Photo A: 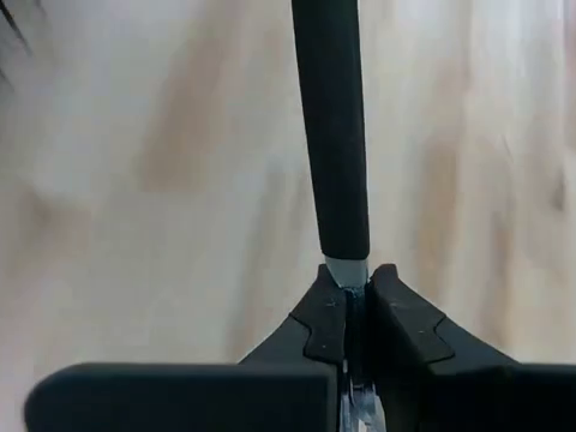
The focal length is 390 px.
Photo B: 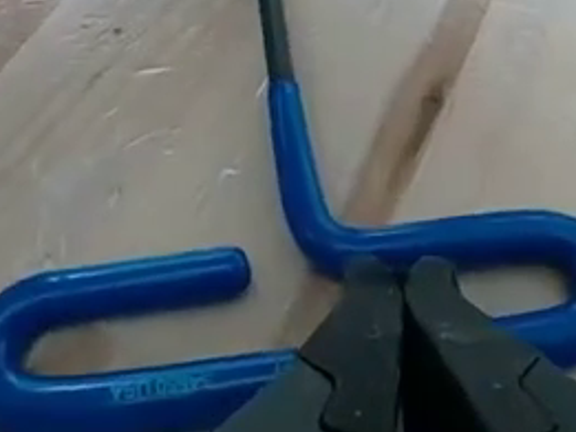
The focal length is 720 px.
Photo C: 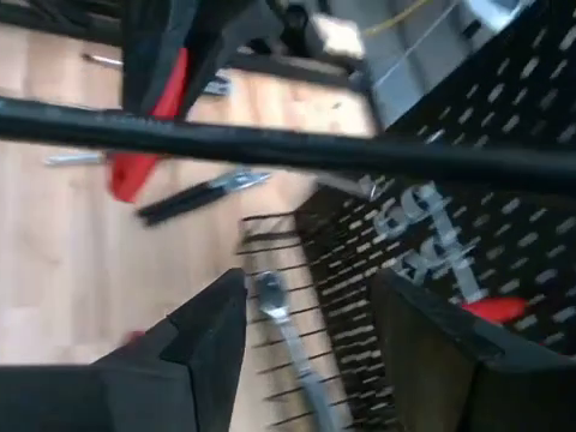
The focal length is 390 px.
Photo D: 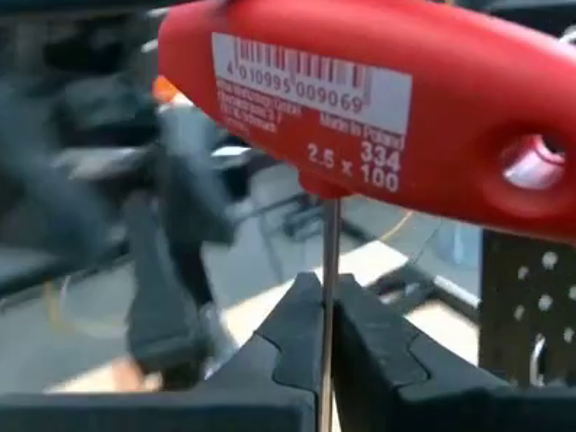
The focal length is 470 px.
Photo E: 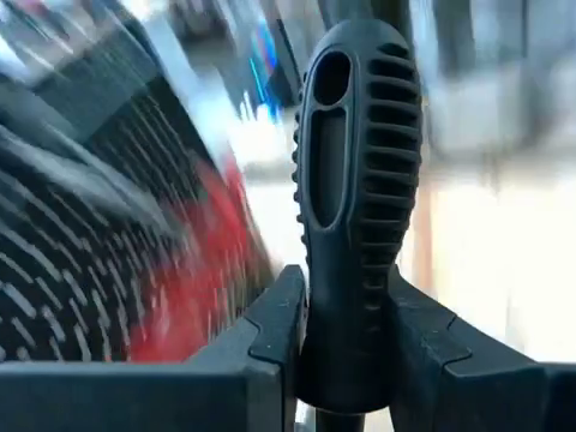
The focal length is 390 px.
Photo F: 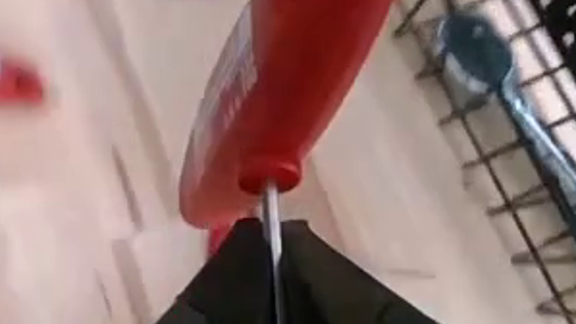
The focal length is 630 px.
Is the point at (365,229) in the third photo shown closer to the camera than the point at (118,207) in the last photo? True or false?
false
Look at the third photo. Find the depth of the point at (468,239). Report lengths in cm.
30.0 centimetres
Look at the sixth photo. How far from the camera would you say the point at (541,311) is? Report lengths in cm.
35.7 centimetres
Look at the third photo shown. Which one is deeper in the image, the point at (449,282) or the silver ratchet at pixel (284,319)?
the silver ratchet at pixel (284,319)
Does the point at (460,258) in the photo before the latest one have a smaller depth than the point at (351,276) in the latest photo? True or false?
false
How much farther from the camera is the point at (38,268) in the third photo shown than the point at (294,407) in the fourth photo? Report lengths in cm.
34.1 centimetres
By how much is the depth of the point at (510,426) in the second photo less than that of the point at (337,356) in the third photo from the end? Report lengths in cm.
2.6 centimetres
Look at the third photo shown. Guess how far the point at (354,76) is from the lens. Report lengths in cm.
73.1 centimetres
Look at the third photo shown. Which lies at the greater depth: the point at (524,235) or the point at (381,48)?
the point at (381,48)
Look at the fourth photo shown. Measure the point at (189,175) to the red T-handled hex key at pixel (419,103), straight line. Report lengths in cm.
14.8 centimetres
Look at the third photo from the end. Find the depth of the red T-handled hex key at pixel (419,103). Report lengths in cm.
5.9 centimetres
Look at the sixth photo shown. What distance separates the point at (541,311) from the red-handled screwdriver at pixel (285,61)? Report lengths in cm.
30.7 centimetres
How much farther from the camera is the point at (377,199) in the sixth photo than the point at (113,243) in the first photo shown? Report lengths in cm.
12.6 centimetres
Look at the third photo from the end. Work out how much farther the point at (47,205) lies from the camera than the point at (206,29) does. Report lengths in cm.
8.5 centimetres
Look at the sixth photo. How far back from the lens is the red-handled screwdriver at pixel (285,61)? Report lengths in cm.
9.9 centimetres
